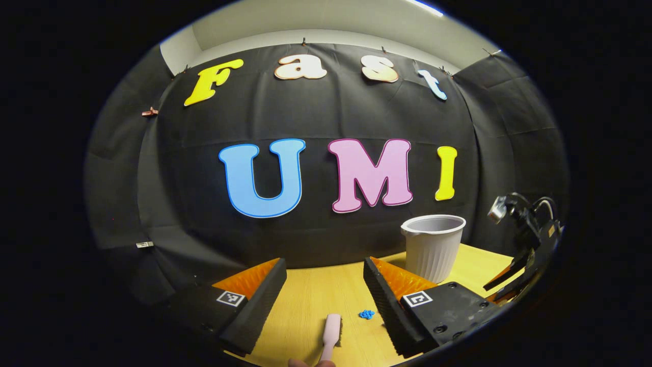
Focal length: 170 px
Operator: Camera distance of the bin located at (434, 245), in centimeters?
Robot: 37.5
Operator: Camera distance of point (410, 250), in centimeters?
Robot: 44.6
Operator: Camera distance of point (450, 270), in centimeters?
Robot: 38.1
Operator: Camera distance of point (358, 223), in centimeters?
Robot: 62.9
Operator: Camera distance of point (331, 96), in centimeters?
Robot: 56.7
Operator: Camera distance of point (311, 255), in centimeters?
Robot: 62.8
